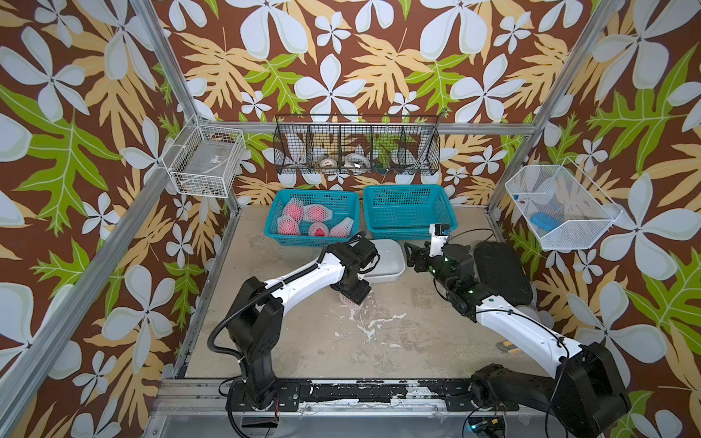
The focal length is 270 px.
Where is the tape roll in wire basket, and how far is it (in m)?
(326, 162), 0.980 m
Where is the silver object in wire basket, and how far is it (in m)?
(356, 160), 1.008 m
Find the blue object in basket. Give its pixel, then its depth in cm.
(544, 221), 80.4 cm
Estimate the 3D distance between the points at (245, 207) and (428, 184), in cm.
85.1
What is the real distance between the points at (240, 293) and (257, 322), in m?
0.063
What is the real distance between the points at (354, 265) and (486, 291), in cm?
30.8
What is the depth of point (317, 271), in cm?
55.8
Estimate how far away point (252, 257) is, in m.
1.080
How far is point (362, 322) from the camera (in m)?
0.896
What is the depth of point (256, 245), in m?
1.098
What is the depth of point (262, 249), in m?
1.089
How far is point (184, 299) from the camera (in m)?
0.898
